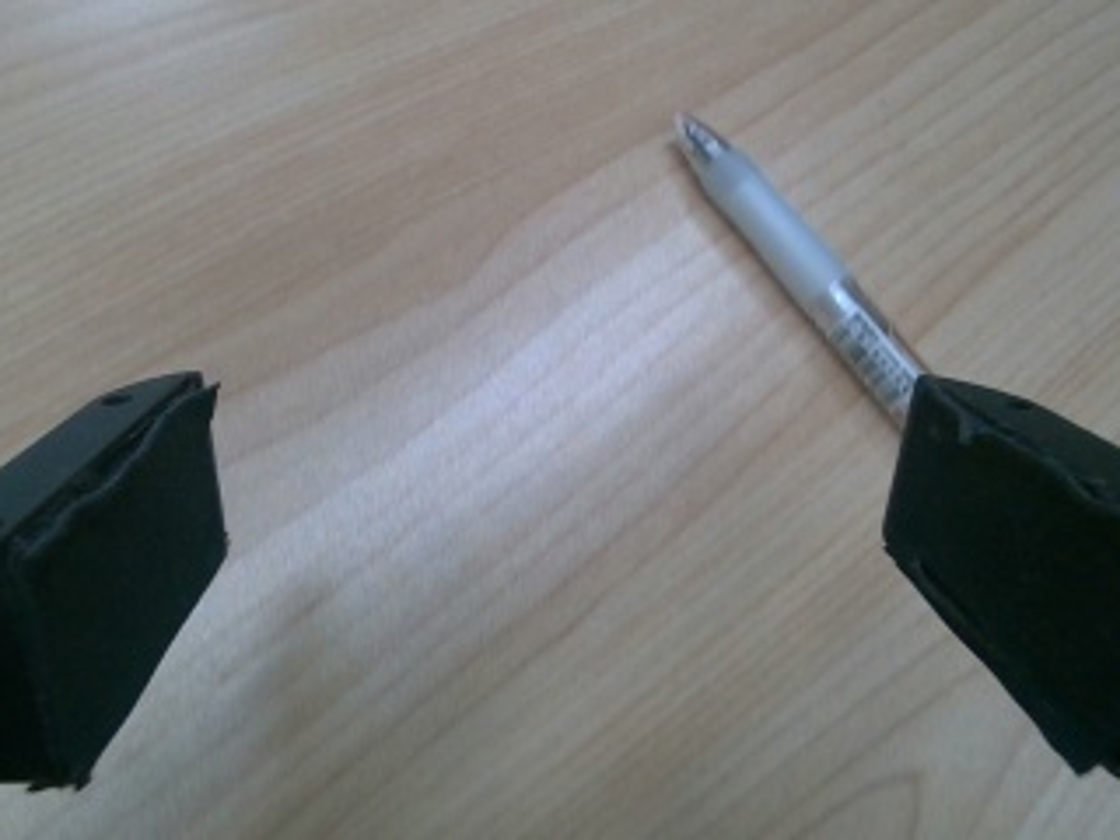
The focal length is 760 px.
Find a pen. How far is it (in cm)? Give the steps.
Location: (799, 267)
Edge pixels: (778, 279), (824, 242)
Size in pixels = sqrt((824 - 778)^2 + (279 - 242)^2) = 59 px
True size ≈ 1.2 cm
Depth = focal length * true size / size in pixels = 760 * 1.2 / 59 = 15.5 cm
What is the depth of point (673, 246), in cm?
16.8
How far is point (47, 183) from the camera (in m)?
0.16
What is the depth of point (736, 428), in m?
0.15
